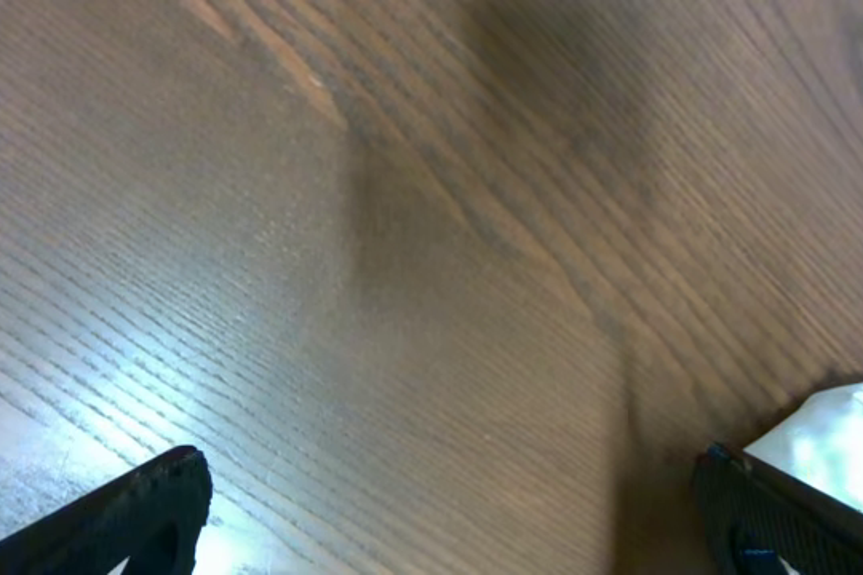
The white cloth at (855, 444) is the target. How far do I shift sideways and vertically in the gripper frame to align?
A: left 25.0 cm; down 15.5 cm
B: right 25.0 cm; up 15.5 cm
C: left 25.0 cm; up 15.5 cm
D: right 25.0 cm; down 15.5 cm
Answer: D
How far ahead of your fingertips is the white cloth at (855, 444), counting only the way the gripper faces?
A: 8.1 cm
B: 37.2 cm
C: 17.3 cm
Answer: C
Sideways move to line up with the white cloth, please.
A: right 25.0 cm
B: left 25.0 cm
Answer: A
